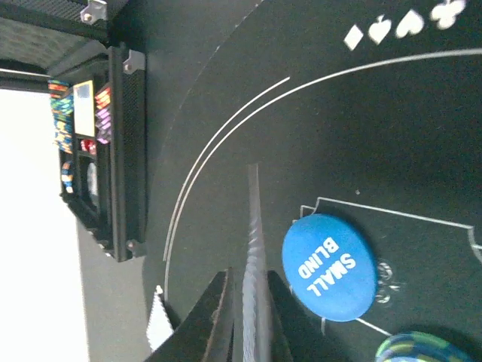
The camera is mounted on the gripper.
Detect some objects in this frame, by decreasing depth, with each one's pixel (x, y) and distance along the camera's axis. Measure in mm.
1. white playing card: [160, 328], 285 mm
2. black case: [43, 40], 283 mm
3. blue small blind button: [327, 264], 131 mm

